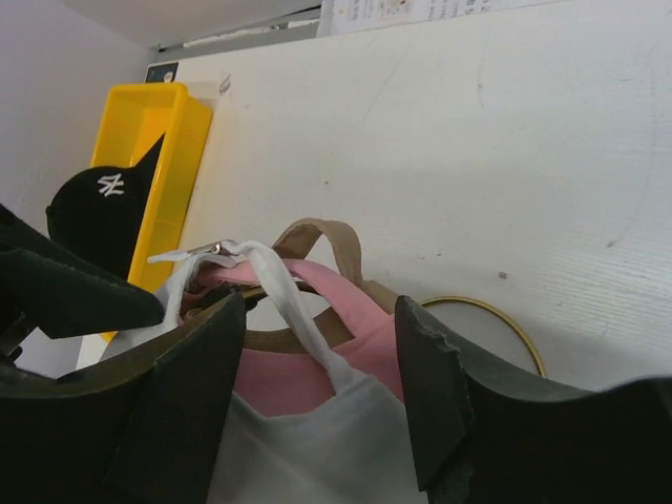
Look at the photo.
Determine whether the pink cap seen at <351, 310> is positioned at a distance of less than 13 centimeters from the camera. nope
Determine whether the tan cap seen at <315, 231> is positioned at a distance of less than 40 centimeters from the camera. yep
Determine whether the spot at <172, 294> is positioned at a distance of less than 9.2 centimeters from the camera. nope
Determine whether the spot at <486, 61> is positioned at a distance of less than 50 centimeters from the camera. yep
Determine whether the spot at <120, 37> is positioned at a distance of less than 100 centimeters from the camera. yep
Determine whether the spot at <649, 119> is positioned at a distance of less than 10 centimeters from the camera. nope
